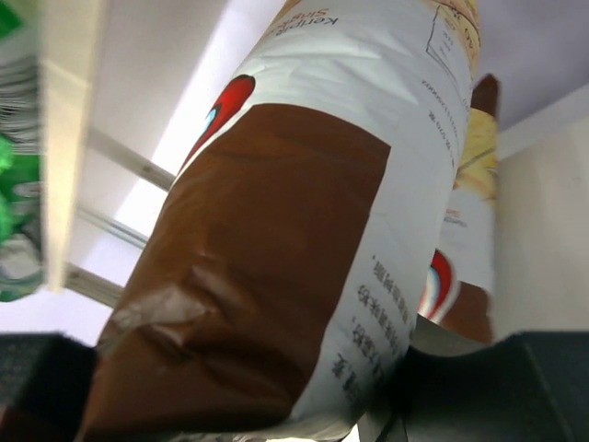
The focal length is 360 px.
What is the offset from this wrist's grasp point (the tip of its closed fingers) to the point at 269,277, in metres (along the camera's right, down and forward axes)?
(-0.003, -0.010, -0.087)

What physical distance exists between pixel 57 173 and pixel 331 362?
0.178 m

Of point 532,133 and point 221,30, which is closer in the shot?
point 532,133

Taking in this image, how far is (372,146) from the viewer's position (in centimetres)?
8.2

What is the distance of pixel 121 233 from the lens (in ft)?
3.202

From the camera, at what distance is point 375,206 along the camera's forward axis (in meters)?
0.077

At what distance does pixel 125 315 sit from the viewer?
2.40 inches

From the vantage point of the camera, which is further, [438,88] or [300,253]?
[438,88]

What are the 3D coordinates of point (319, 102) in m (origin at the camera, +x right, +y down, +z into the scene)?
(0.005, -0.029, 0.084)

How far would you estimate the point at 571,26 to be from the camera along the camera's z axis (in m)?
0.338

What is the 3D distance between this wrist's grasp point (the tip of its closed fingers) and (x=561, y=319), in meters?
0.185

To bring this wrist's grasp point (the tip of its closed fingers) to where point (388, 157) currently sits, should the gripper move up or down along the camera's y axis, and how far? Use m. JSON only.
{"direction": "up", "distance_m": 0.035}

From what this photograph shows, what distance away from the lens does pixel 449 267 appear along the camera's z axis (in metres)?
0.227

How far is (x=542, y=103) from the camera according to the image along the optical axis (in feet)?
1.314

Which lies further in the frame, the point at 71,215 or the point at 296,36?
the point at 71,215

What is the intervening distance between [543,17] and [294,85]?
1.245 ft

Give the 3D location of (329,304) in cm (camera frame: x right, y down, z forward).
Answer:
(0.6, 1.4, 6.5)

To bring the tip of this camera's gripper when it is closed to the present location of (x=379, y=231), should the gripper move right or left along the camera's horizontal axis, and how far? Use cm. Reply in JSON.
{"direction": "right", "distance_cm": 1.9}

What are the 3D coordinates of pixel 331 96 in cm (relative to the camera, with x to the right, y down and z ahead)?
(0.8, -3.1, 8.6)

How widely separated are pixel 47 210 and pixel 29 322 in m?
0.824

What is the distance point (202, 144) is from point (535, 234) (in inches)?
10.59

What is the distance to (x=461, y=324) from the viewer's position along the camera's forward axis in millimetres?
213

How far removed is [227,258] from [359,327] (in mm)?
28

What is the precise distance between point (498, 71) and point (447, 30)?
0.331m

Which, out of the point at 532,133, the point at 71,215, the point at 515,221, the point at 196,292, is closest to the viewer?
the point at 196,292

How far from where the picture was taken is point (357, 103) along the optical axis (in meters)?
0.087

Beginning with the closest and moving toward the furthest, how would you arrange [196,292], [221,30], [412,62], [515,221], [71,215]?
[196,292] → [412,62] → [71,215] → [515,221] → [221,30]
